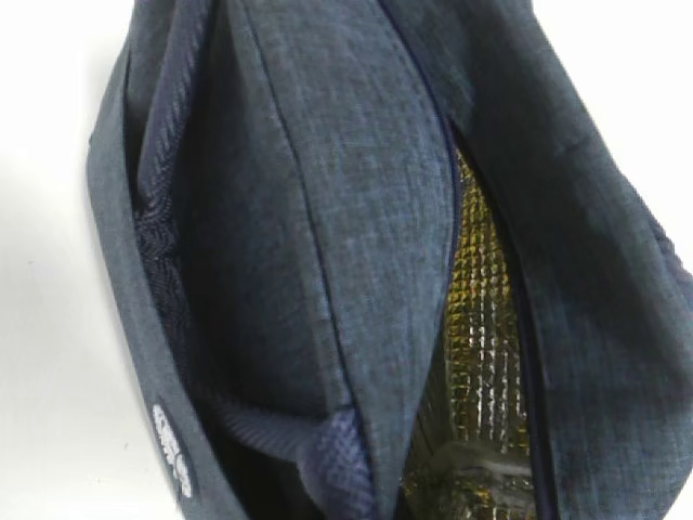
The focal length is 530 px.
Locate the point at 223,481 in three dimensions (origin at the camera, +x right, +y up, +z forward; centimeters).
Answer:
(-3.3, -6.4, 14.4)

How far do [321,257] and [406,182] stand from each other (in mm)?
26

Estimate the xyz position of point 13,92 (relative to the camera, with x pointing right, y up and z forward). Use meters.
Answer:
(-0.171, 0.077, 0.276)

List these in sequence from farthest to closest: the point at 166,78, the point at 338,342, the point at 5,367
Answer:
the point at 5,367
the point at 166,78
the point at 338,342

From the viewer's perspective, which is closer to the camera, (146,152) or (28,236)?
(146,152)

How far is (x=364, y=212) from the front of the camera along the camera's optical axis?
0.105m

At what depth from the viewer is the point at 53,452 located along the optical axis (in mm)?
230

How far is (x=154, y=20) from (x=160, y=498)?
0.645ft

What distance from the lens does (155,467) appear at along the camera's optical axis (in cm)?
23.8

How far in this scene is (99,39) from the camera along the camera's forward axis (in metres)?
0.301

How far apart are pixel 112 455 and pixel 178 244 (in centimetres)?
12.5

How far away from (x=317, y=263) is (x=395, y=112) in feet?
0.132

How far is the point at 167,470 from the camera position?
236 mm

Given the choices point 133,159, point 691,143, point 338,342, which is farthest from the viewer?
point 691,143

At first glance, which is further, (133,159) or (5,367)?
(5,367)

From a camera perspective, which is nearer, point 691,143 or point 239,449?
point 239,449

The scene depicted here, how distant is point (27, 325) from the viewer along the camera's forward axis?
0.797ft

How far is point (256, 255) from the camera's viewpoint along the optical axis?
0.127 m

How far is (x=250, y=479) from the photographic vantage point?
0.144 meters

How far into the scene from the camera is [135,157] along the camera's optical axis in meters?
0.163

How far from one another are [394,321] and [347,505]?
0.109 feet

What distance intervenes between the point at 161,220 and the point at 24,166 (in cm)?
14.5

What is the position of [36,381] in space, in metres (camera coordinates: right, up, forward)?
(-0.136, -0.061, 0.236)
